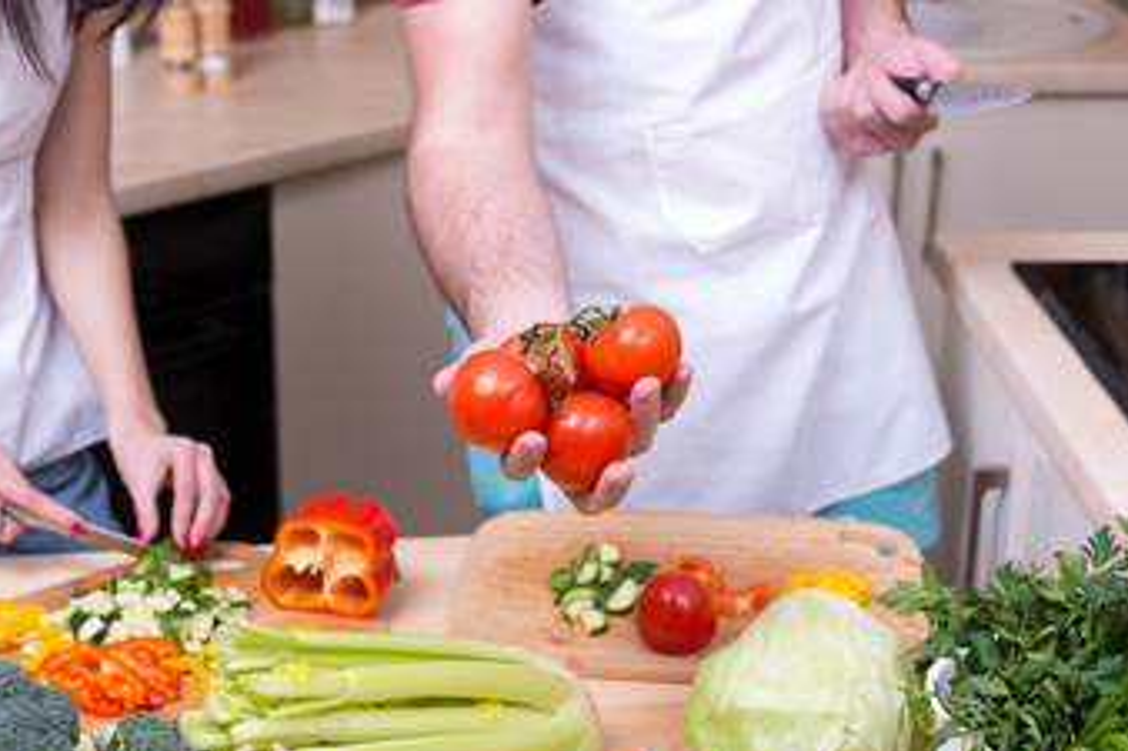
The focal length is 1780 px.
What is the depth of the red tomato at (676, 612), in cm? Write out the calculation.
Edge pixels: (674, 568), (674, 656)
Real size ≈ 7.6 cm
Size in the image = 656 − 568 = 88 px
Distance from the camera = focal length × real size / size in the image = 1780 × 7.6 / 88 = 153.7 cm
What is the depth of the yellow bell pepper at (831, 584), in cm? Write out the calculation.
Edge pixels: (785, 581), (873, 592)
Real size ≈ 8.0 cm
Size in the image = √((873 − 785)² + (592 − 581)²) = 89 px
Distance from the camera = focal length × real size / size in the image = 1780 × 8.0 / 89 = 160.0 cm
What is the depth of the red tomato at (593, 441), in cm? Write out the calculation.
Edge pixels: (588, 390), (588, 491)
Real size ≈ 7.6 cm
Size in the image = 491 − 390 = 101 px
Distance from the camera = focal length × real size / size in the image = 1780 × 7.6 / 101 = 133.9 cm
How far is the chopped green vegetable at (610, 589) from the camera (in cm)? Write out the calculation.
Edge pixels: (614, 543), (566, 622)
Real size ≈ 8.5 cm
Size in the image = √((614 − 566)² + (622 − 543)²) = 92 px
Distance from the camera = focal length × real size / size in the image = 1780 × 8.5 / 92 = 164.5 cm
